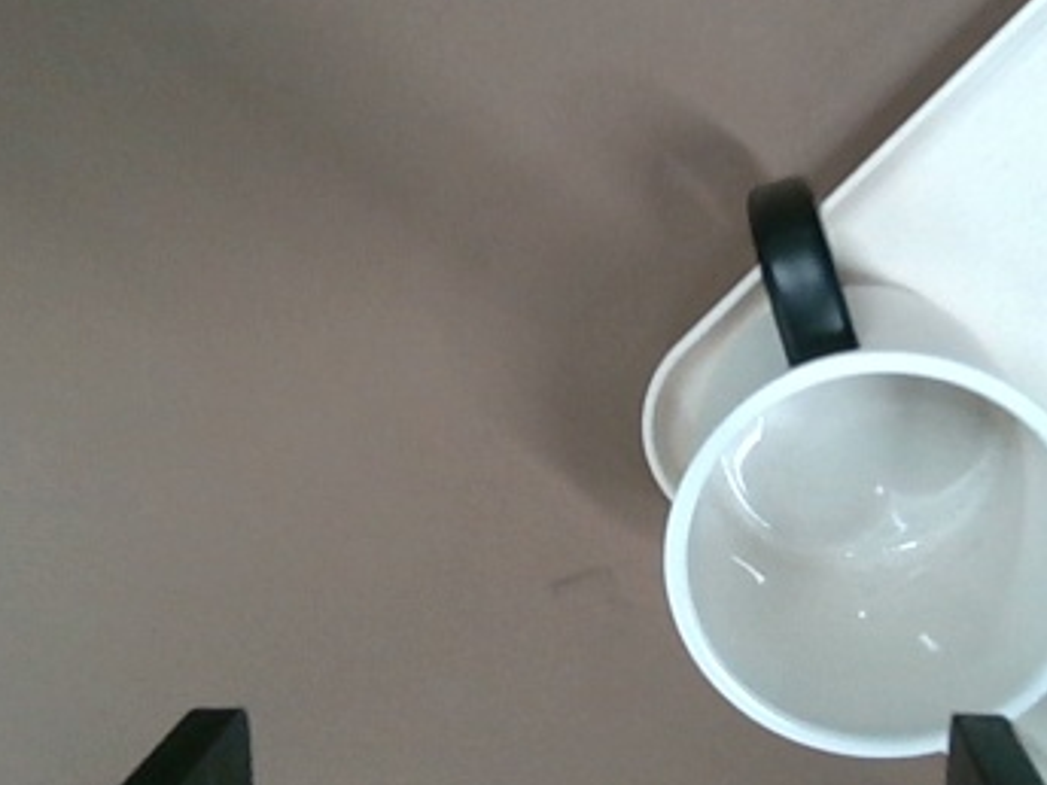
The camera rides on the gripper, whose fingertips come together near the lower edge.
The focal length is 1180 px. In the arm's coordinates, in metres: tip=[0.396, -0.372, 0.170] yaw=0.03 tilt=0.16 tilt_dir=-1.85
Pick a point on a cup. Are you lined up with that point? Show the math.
Cup: at (884, 533)
Going straight down, the gripper lands at: (665, 409)
Offset right in the image ≈ 0.062 m
Offset up in the image ≈ -0.041 m
Image right, in the arm's axes = (cos(yaw), sin(yaw)) = (cos(0.03), sin(0.03)) = (1.000, 0.030)
Image up, in the arm's axes = (-sin(yaw), cos(yaw)) = (-0.030, 1.000)
Move = offset right × image right + offset up × image up = 0.062 × (1.000, 0.030) + (-0.041) × (-0.030, 1.000) = (0.063, -0.039) m
New position = tip + move = (0.396, -0.372) + (0.063, -0.039) = (0.459, -0.411) m
Length of the move = √(0.063² + (-0.039)²) = 0.074 m
Lined up (within 0.02 m)? 0.074 ≥ 0.02, so no
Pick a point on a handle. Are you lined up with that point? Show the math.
Handle: at (789, 235)
Going straight down, the gripper lands at: (665, 409)
Offset right in the image ≈ 0.032 m
Offset up in the image ≈ 0.059 m
Image right, in the arm's axes = (cos(yaw), sin(yaw)) = (cos(0.03), sin(0.03)) = (1.000, 0.030)
Image up, in the arm's axes = (-sin(yaw), cos(yaw)) = (-0.030, 1.000)
Move = offset right × image right + offset up × image up = 0.032 × (1.000, 0.030) + 0.059 × (-0.030, 1.000) = (0.030, 0.060) m
New position = tip + move = (0.396, -0.372) + (0.030, 0.060) = (0.426, -0.312) m
Length of the move = √(0.030² + 0.060²) = 0.067 m
Lined up (within 0.02 m)? 0.067 ≥ 0.02, so no
